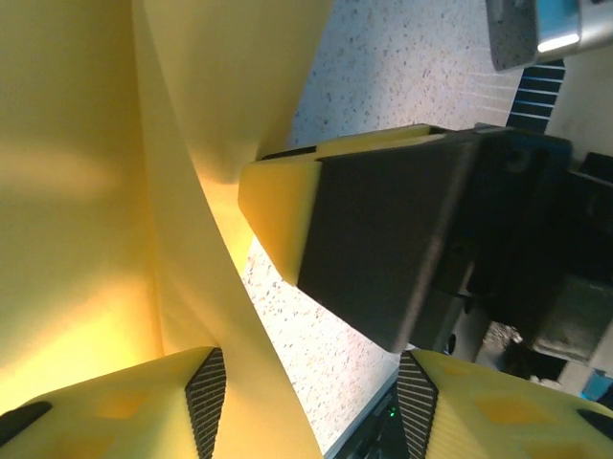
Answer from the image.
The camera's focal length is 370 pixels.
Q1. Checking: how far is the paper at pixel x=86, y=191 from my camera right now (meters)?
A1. around 0.091 m

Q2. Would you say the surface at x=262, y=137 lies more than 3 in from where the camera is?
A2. yes

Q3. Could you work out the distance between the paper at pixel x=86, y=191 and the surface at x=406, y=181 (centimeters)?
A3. around 7.7 cm

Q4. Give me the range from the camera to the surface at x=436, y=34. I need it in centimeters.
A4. around 23.6 cm

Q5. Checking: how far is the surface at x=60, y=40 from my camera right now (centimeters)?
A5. around 7.7 cm

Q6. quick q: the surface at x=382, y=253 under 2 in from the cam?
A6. no

